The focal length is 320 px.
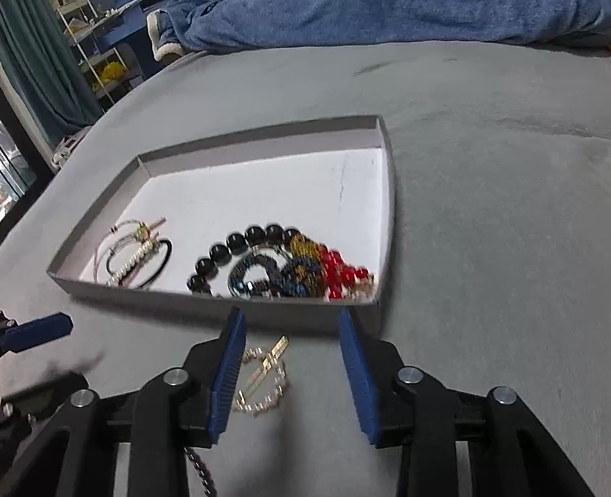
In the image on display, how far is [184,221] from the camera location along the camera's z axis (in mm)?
279

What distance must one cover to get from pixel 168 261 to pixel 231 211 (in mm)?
70

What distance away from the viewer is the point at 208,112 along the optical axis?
0.479 meters

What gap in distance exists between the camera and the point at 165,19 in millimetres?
736

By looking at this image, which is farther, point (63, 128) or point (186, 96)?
point (63, 128)

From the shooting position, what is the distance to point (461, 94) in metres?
0.337

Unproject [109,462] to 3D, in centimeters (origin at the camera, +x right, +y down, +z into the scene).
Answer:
(-4.7, 5.4, 5.4)

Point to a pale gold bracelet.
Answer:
(262, 379)

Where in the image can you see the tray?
(389,190)

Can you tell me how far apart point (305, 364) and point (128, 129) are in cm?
60.8

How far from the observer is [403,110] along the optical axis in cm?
33.2

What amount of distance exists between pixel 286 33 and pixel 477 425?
2.968 feet

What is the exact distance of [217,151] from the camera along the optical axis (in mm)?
318

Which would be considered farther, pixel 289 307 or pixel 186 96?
pixel 186 96

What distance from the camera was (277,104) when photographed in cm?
42.3

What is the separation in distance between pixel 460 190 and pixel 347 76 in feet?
1.017

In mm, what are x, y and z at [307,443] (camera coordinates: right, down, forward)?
(2, 96, 136)

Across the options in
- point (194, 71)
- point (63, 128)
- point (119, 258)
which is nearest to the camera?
point (119, 258)

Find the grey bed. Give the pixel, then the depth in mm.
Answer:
(526,211), 194 mm

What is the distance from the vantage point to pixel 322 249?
0.199 m

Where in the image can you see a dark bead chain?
(203,496)
